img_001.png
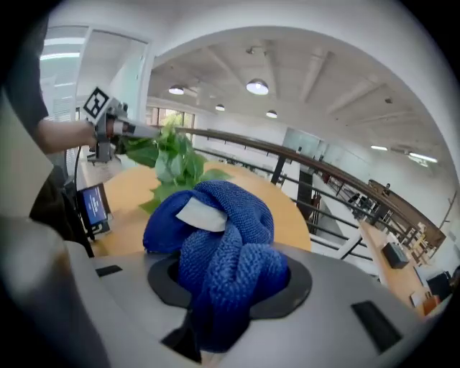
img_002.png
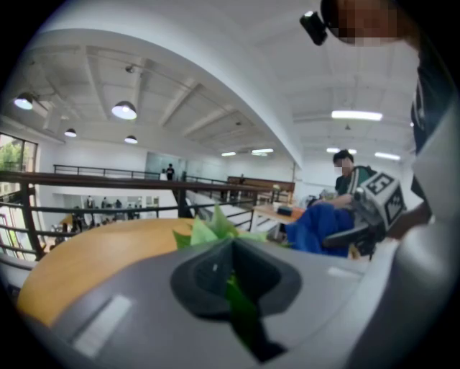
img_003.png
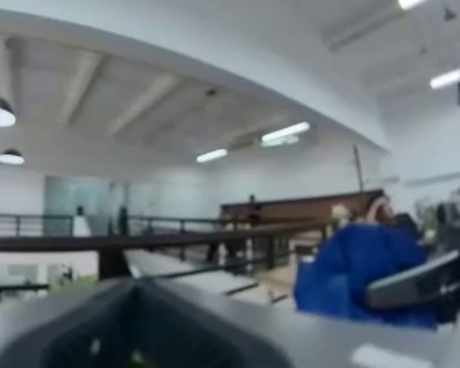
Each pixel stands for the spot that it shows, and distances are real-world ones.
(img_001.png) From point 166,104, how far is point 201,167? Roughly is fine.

About 5.3 m.

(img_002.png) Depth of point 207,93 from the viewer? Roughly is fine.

About 2.7 m.

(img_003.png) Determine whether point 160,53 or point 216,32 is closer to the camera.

Point 160,53.

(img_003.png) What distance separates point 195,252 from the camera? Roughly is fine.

About 4.9 m.

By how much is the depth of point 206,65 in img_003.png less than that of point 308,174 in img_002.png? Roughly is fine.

3.0 m.

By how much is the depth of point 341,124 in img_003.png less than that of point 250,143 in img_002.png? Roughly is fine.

2.5 m.

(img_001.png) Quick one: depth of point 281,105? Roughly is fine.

About 4.4 m.

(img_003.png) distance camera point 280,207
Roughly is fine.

About 6.1 m.

